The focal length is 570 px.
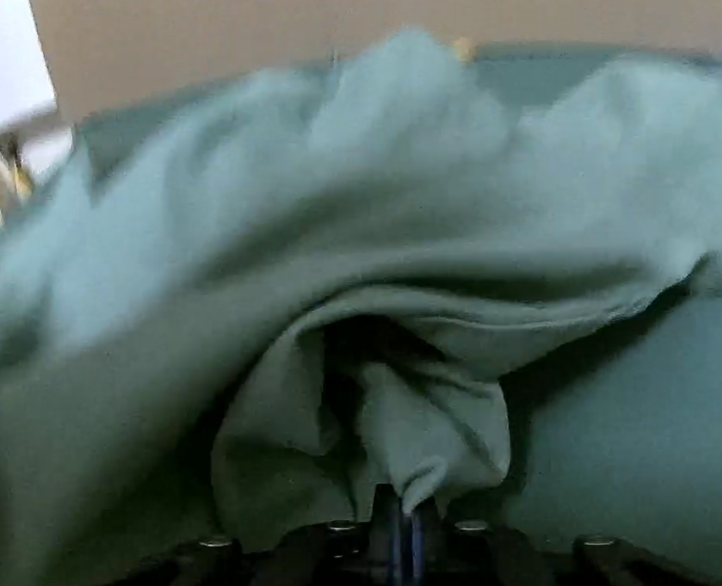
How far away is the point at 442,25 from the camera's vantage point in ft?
1.879

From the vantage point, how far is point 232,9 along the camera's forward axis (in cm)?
62.4

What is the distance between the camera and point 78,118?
0.765 m

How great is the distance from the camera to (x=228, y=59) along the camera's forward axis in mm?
662

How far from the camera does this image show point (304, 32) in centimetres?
62.0

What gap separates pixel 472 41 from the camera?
57.2cm

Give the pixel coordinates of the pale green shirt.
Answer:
(322, 257)

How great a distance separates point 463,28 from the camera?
1.861ft

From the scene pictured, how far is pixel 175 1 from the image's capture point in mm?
632
